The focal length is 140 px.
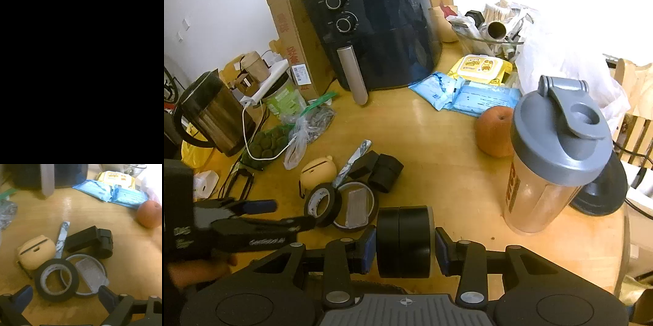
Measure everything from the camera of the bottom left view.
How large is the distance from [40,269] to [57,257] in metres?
0.046

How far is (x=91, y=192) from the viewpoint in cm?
39.5

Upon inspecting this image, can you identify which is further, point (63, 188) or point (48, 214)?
point (63, 188)

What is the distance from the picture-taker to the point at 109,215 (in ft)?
1.185

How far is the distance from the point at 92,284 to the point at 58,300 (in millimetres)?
64

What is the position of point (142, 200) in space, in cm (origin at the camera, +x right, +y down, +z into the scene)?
(18.9, -13.9, 37.8)

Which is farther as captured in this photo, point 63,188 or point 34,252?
point 63,188

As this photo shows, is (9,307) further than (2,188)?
No

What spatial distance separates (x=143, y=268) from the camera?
0.275 meters

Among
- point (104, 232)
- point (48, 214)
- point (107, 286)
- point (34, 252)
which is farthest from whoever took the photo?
point (48, 214)

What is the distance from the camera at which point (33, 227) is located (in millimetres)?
303

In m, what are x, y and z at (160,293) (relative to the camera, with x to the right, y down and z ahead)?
(0.174, 0.099, 0.244)

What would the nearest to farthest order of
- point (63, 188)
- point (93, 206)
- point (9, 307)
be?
point (9, 307) → point (93, 206) → point (63, 188)

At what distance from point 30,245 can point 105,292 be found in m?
0.154

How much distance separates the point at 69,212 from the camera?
348 mm

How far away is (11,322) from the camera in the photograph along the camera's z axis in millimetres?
56

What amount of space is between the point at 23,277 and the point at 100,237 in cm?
15.9

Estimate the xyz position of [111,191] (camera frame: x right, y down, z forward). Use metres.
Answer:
(0.096, -0.165, 0.395)

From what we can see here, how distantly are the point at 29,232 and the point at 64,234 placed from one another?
0.080m

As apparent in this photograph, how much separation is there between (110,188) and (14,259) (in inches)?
13.34

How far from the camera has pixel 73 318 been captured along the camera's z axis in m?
0.201

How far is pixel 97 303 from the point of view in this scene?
8.73 inches

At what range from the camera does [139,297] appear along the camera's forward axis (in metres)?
0.236
